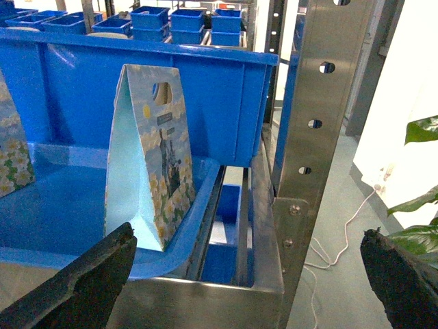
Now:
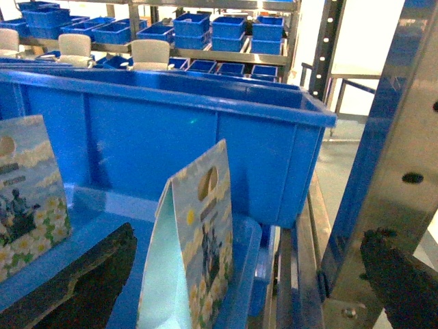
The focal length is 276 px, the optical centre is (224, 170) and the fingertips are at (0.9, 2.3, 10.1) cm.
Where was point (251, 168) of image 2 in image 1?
[207, 109]
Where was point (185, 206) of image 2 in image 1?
[141, 98]
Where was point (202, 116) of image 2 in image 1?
[158, 63]
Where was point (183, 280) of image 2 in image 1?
[142, 164]
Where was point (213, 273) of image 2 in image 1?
[174, 185]
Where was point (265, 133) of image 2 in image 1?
[218, 75]
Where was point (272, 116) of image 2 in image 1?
[223, 57]
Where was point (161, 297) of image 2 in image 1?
[127, 194]
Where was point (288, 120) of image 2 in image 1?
[237, 60]
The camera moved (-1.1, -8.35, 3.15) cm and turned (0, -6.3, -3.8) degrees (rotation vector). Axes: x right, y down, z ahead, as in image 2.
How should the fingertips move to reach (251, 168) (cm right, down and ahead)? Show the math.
Match in image 1: (207, 109)
Lens distortion: small
Corrected for the turn = (207, 109) rotated by (0, 6.3, 3.8) degrees = (241, 109)
Parallax in y = 109 - 168 = -59 px
Pixels from centre = 109 - 170 = -61 px
Depth = (focal length × move down - pixels from centre × move ahead) / parallax = (276 × (-8.35) - (-61) × 3.15) / (-59) = (-2304.6 - (-192.15)) / (-59) = -2112.45 / (-59) = 35.8 cm
Right of the camera ≈ 3.5 cm
Down from the camera ≈ -0.1 cm
From the fingertips = (right, down, depth) - fingertips = (3.5, -0.1, 35.8) - (0.9, 2.3, 10.1) = (2.6, -2.4, 25.7) cm
Between the fingers? no
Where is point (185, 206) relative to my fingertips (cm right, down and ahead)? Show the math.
Match in image 1: (141, 98)
Lens distortion: small
Corrected for the turn = (141, 98) rotated by (0, 6.3, 3.8) degrees = (178, 96)
Parallax in y = 96 - 206 = -110 px
Pixels from centre = 96 - 170 = -74 px
Depth = (focal length × move down - pixels from centre × move ahead) / parallax = (276 × (-8.35) - (-74) × 3.15) / (-110) = (-2304.6 - (-233.1)) / (-110) = -2071.5 / (-110) = 18.8 cm
Right of the camera = (x - centre x) × depth / focal length = (185 - 224) × 18.8 / 276 = -2.7 cm
Down from the camera = (y - centre y) × depth / focal length = (206 - 170) × 18.8 / 276 = 2.5 cm
From the fingertips = (right, down, depth) - fingertips = (-2.7, 2.5, 18.8) - (0.9, 2.3, 10.1) = (-3.6, 0.2, 8.7) cm
Between the fingers? no
